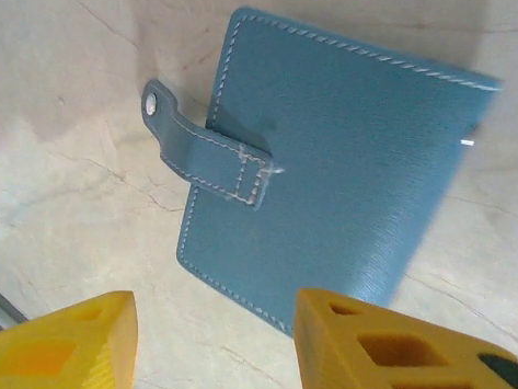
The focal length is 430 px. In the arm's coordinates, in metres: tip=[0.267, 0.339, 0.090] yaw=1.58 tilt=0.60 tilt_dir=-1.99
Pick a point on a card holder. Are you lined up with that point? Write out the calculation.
Card holder: pixel (333, 183)
Where the gripper would land if lowered straight down: (309, 222)
Offset right in the image ≈ 0.007 m
Offset up in the image ≈ 0.014 m
Image right, in the arm's axes = (cos(yaw), sin(yaw)) = (cos(1.58), sin(1.58)) = (-0.009, 1.000)
Image up, in the arm's axes = (-sin(yaw), cos(yaw)) = (-1.000, -0.009)
Move = offset right × image right + offset up × image up = 0.007 × (-0.009, 1.000) + 0.014 × (-1.000, -0.009) = (-0.014, 0.007) m
New position = tip + move = (0.267, 0.339) + (-0.014, 0.007) = (0.253, 0.346) m
Length of the move = √((-0.014)² + 0.007²) = 0.016 m
Lined up (within 0.02 m)? 0.016 < 0.02, so yes
